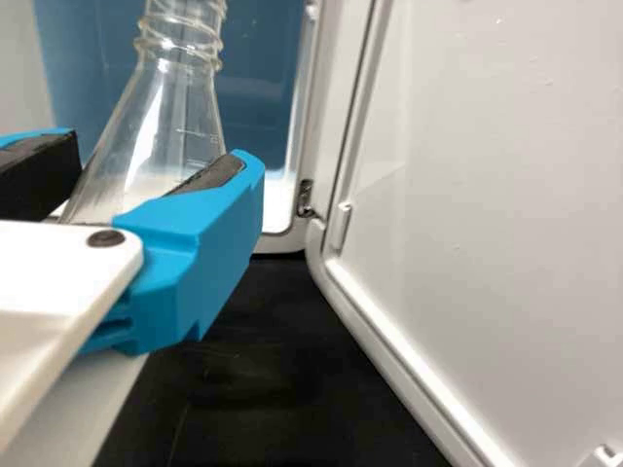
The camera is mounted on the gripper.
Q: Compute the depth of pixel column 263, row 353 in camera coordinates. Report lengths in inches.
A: 10.9in.
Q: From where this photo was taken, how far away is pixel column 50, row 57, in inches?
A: 13.6in.
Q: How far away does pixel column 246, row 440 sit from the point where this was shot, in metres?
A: 0.231m.
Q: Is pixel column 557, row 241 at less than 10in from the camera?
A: Yes.
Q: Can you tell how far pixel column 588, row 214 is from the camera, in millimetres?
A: 152mm.
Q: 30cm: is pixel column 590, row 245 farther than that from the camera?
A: No.
